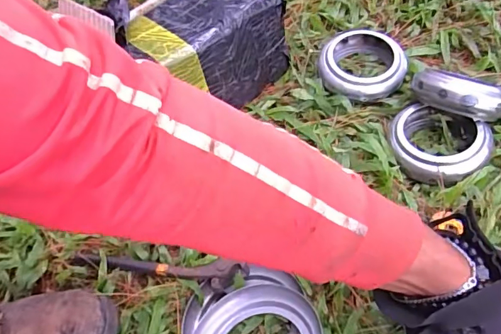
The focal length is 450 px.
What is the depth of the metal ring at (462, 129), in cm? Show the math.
Edge pixels: (389, 143), (494, 143)
True size ≈ 13.6 cm
Apparent size = 494 - 389 = 105 px
Depth = focal length × true size / apparent size = 450 × 13.6 / 105 = 58.3 cm
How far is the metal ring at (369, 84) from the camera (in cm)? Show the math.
Edge pixels: (317, 65), (407, 65)
True size ≈ 13.7 cm
Apparent size = 407 - 317 = 90 px
Depth = focal length × true size / apparent size = 450 × 13.7 / 90 = 68.5 cm
